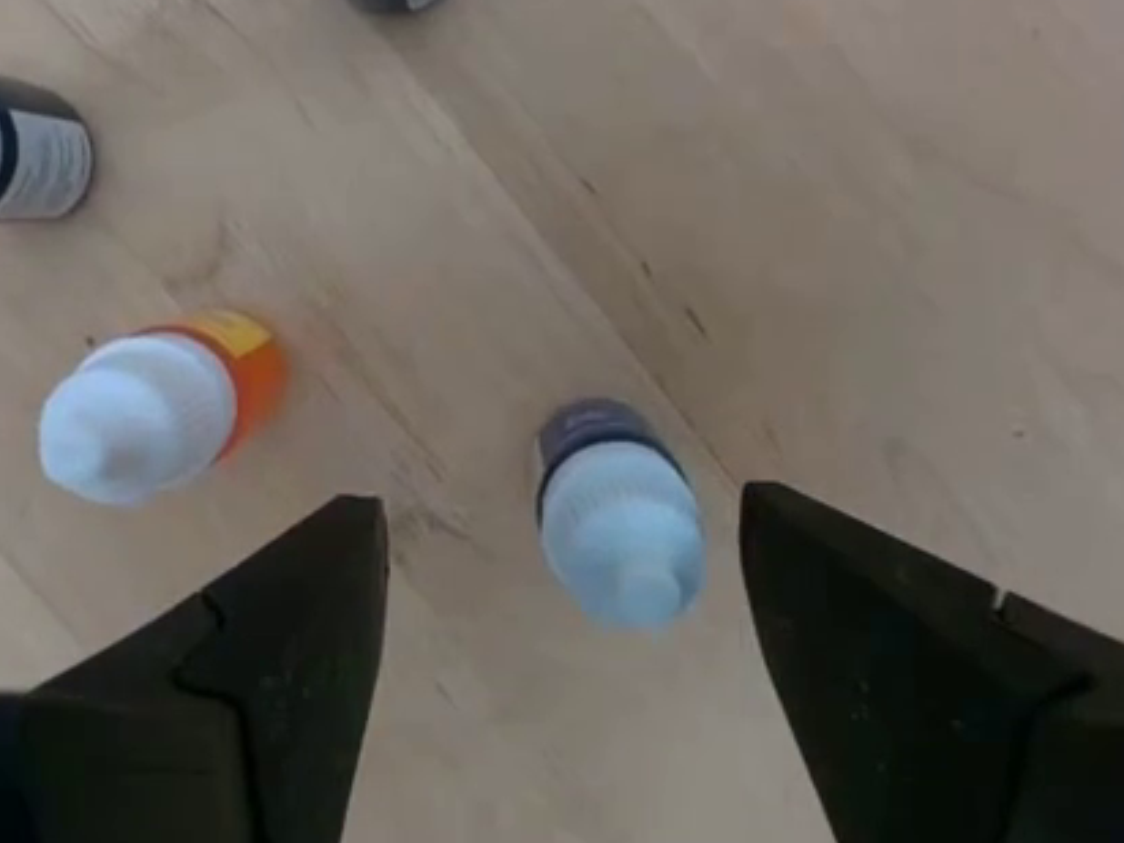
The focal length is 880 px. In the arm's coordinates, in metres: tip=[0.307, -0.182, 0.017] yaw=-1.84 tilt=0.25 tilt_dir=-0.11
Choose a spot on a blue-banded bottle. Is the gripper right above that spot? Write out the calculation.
Blue-banded bottle: at (620, 516)
Going straight down, the gripper lands at: (566, 515)
Offset right in the image ≈ 0.004 m
Offset up in the image ≈ 0.006 m
Image right, in the arm's axes = (cos(yaw), sin(yaw)) = (cos(-1.84), sin(-1.84)) = (-0.266, -0.964)
Image up, in the arm's axes = (-sin(yaw), cos(yaw)) = (0.964, -0.266)
Move = offset right * image right + offset up * image up = 0.004 * (-0.266, -0.964) + 0.006 * (0.964, -0.266) = (0.005, -0.005) m
New position = tip + move = (0.307, -0.182) + (0.005, -0.005) = (0.312, -0.187) m
Length of the move = sqrt(0.005^2 + (-0.005)^2) = 0.007 m
Lined up (within 0.02 m)? 0.007 < 0.02, so yes
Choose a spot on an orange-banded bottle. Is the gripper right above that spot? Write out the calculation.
Orange-banded bottle: at (151, 405)
Going straight down, the gripper lands at: (566, 515)
Offset right in the image ≈ -0.042 m
Offset up in the image ≈ 0.017 m
Image right, in the arm's axes = (cos(yaw), sin(yaw)) = (cos(-1.84), sin(-1.84)) = (-0.266, -0.964)
Image up, in the arm's axes = (-sin(yaw), cos(yaw)) = (0.964, -0.266)
Move = offset right * image right + offset up * image up = -0.042 * (-0.266, -0.964) + 0.017 * (0.964, -0.266) = (0.028, 0.036) m
New position = tip + move = (0.307, -0.182) + (0.028, 0.036) = (0.335, -0.146) m
Length of the move = sqrt(0.028^2 + 0.036^2) = 0.046 m
Lined up (within 0.02 m)? 0.046 >= 0.02, so no
